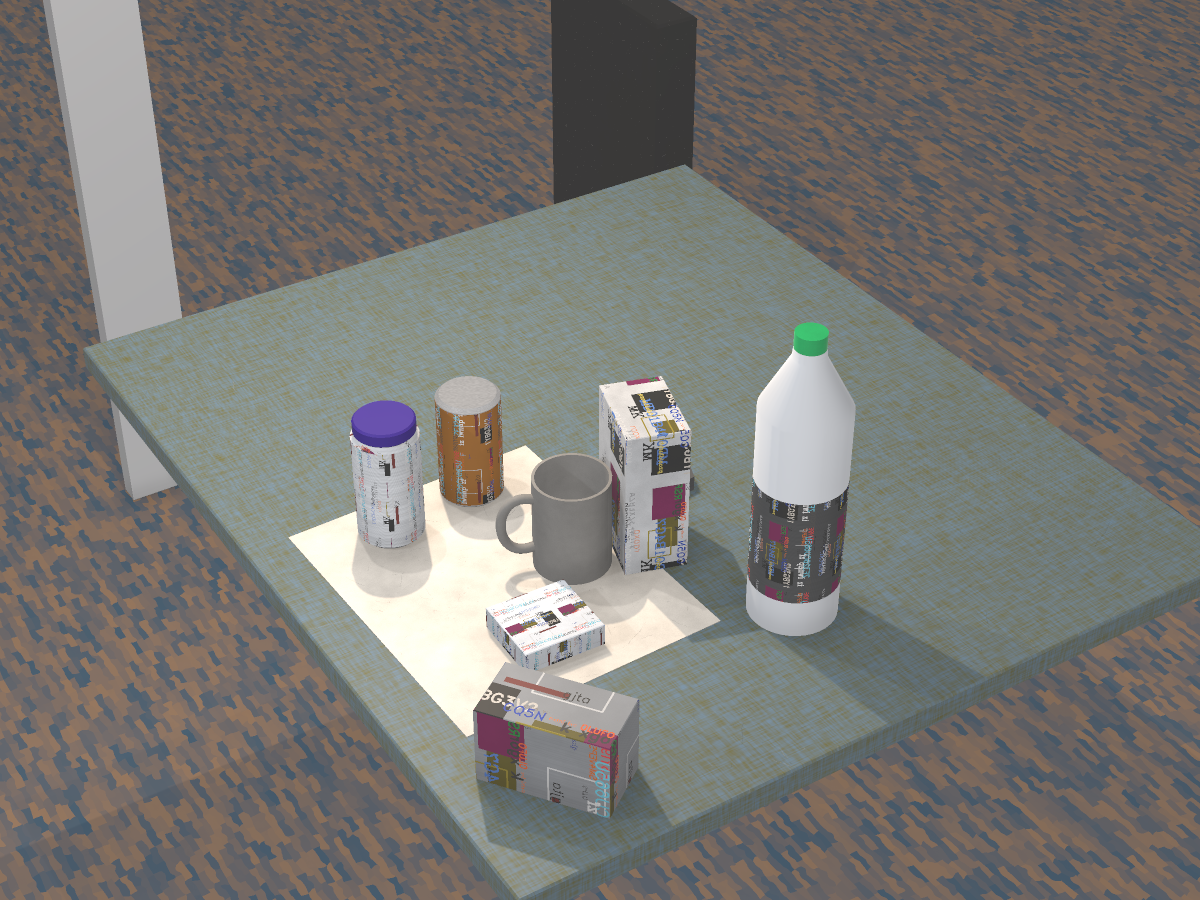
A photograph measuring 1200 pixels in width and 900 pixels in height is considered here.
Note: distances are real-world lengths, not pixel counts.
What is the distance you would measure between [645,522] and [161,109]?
320.0 centimetres

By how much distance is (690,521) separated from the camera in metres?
2.061

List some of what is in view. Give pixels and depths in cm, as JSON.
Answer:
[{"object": "box", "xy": [545, 626], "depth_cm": 189.1}, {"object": "jar", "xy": [387, 474], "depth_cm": 196.3}]

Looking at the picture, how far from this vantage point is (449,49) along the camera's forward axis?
16.764 ft

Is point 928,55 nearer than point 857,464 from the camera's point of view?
No

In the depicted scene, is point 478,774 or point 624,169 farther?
point 624,169

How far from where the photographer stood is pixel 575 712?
5.628ft

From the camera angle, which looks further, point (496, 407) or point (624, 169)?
point (624, 169)

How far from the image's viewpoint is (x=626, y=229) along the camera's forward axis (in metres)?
2.542

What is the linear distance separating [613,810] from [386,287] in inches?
35.35

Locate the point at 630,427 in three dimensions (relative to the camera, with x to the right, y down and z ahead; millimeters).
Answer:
(29, -21, 1912)

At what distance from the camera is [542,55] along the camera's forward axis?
508.2 cm

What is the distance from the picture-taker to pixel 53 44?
3.103 m

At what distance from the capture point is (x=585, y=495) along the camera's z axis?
2.005 meters

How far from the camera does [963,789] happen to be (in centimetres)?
302.3

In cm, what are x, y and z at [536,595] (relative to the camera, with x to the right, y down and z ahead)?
(-6.0, 13.8, 192.7)

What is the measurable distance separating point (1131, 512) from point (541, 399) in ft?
2.092

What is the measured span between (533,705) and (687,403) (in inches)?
23.40
